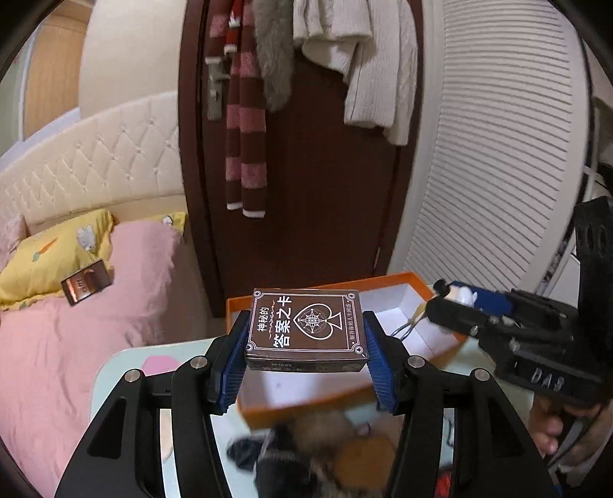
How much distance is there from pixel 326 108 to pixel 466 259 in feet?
2.066

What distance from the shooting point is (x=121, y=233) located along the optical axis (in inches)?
22.92

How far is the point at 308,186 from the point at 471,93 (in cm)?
63.8

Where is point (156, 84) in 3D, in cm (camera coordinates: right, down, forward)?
(-45.5, -53.1, 46.6)

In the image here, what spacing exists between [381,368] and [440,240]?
0.798 m

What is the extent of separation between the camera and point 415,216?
2.811 feet

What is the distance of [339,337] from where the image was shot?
10.2 cm

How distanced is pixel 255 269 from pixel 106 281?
54.0 cm

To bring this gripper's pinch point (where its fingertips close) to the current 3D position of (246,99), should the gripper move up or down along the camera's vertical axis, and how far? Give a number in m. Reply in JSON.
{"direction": "up", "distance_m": 0.432}

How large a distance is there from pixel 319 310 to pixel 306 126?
653 millimetres

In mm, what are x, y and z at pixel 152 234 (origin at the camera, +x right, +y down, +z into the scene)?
(-456, -71, 599)

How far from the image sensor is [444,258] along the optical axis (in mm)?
721

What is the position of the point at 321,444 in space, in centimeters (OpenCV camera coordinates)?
(1.3, 15.1, 14.7)

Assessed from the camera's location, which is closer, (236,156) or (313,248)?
(236,156)

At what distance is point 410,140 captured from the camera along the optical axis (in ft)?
2.307

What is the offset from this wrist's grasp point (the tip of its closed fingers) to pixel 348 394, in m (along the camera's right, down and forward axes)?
(0.035, 0.074, 0.032)

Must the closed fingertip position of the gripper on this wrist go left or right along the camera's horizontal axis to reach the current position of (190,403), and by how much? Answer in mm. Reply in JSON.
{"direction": "left", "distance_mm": 34}

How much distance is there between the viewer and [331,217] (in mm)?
819

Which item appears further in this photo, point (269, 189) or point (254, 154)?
point (269, 189)

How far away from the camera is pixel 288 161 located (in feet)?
2.200

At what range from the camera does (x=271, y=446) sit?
142 millimetres

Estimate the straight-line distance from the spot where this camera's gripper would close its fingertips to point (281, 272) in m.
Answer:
0.784

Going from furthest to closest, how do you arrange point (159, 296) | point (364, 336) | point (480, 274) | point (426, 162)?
point (426, 162)
point (480, 274)
point (159, 296)
point (364, 336)

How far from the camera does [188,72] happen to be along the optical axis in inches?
17.32

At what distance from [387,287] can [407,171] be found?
2.153 feet

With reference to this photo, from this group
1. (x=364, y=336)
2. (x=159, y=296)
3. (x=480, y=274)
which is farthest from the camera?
(x=480, y=274)

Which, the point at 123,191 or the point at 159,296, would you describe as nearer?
the point at 159,296
